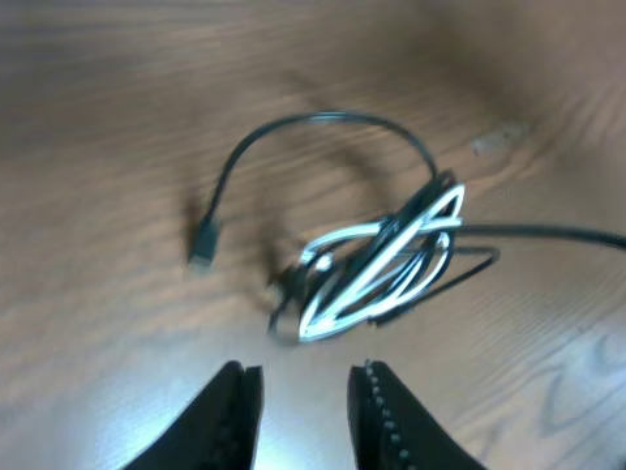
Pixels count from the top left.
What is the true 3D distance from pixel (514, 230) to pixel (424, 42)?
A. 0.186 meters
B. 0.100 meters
A
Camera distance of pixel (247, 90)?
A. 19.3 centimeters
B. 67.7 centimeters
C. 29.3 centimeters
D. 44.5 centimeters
C
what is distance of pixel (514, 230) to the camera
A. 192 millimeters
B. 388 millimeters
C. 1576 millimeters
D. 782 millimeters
B
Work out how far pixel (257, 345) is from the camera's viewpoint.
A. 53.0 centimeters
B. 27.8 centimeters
B
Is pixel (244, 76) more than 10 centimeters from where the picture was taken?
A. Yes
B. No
A
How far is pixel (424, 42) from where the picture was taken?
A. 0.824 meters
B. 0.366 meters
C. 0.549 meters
B
